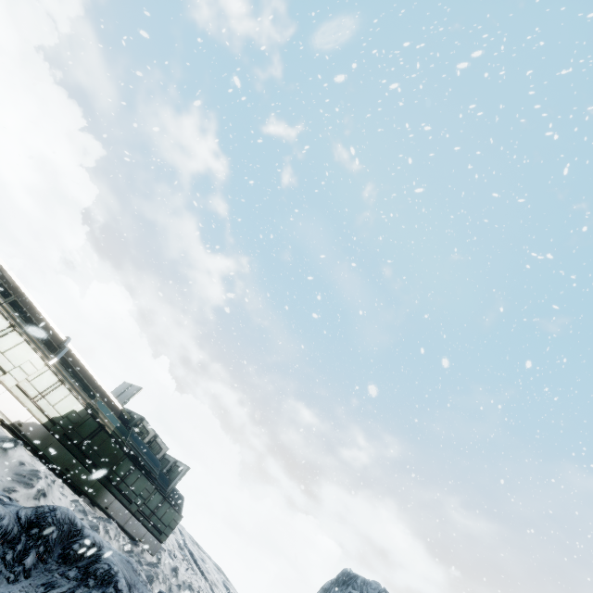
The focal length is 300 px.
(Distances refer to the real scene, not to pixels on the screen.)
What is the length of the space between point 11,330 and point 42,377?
279 cm

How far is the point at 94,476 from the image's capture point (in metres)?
17.0

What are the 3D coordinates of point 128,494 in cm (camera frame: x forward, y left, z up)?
(1844, 1046, -1230)

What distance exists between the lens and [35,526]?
4008 mm

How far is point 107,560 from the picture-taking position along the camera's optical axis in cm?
437

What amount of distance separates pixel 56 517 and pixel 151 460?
18184 mm

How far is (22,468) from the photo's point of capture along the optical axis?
446 inches

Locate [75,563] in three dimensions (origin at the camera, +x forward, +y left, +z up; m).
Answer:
(4.08, 3.04, -3.68)

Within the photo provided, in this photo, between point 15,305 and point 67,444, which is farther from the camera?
point 15,305

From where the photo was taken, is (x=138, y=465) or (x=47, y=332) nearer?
(x=47, y=332)

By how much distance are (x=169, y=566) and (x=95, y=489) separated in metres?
10.3

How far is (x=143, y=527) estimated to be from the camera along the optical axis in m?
19.1

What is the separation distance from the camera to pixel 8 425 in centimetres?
1434

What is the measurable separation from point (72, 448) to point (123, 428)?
3.20m

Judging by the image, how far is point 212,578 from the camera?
3812 centimetres

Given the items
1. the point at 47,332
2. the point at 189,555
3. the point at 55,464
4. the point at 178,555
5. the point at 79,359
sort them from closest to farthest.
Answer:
the point at 55,464 → the point at 47,332 → the point at 79,359 → the point at 178,555 → the point at 189,555

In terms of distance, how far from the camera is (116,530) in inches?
590

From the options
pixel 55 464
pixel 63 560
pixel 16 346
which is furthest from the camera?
pixel 55 464

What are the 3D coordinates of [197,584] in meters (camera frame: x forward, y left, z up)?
(28.55, 9.50, -27.70)

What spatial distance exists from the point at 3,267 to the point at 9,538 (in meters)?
18.7

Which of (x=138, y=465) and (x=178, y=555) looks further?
(x=178, y=555)

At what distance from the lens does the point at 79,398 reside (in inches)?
653

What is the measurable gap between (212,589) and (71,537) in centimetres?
4194
